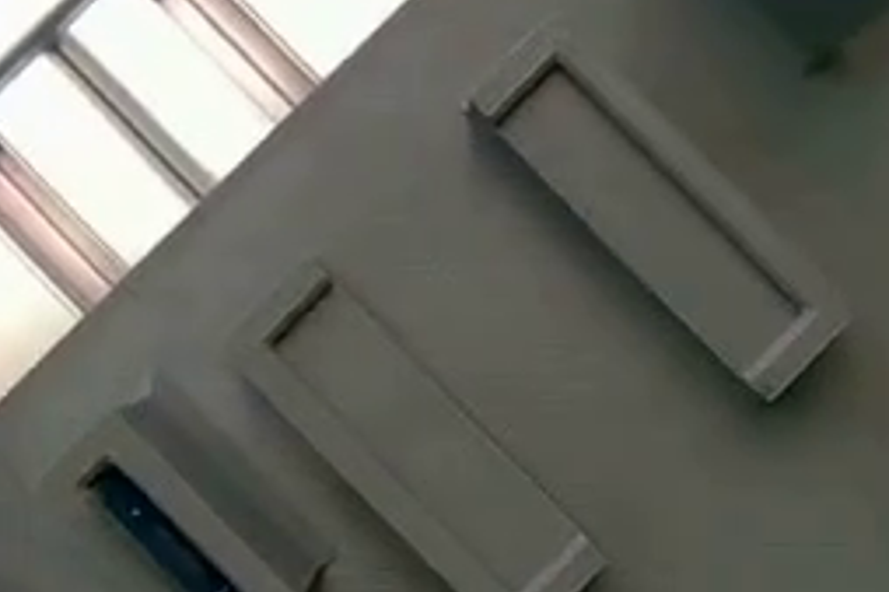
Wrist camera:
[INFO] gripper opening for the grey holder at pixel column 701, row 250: 1.8 cm.
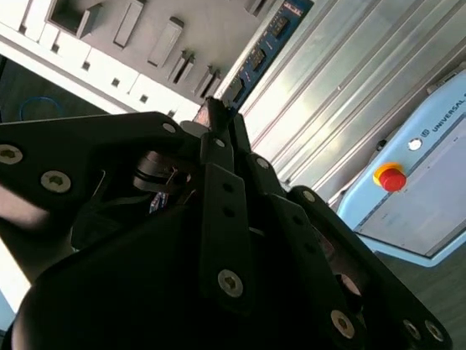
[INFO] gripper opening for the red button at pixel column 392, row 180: 2.9 cm.
